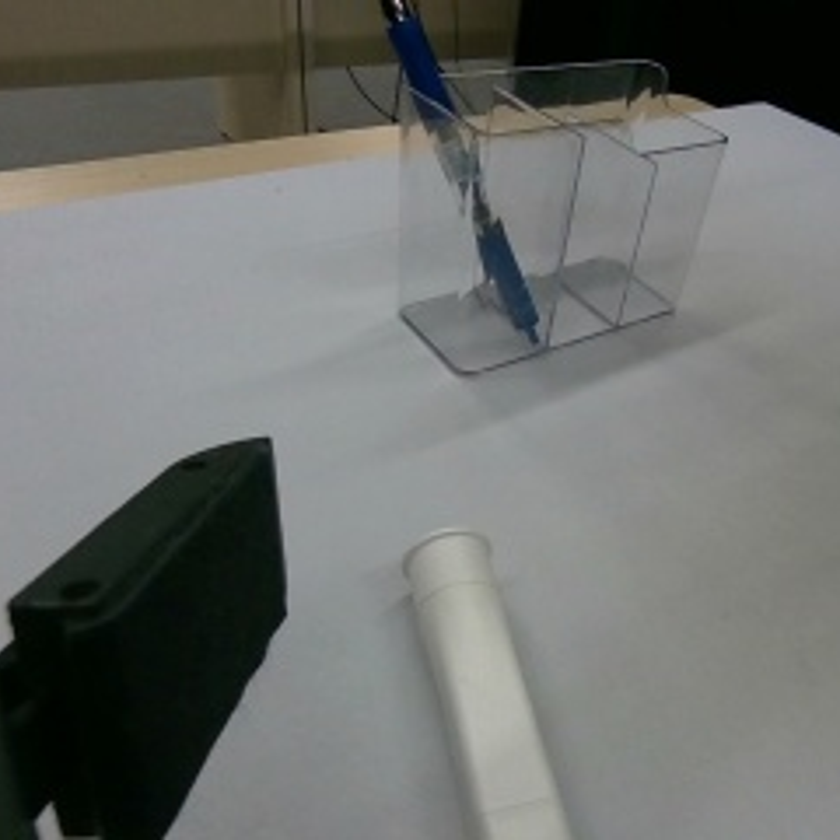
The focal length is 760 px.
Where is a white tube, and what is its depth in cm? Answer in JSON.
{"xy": [509, 796], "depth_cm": 17.0}
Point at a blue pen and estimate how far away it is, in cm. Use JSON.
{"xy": [488, 250], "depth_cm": 27.8}
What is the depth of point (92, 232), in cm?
36.5
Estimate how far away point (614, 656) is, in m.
0.22
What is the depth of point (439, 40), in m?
1.63
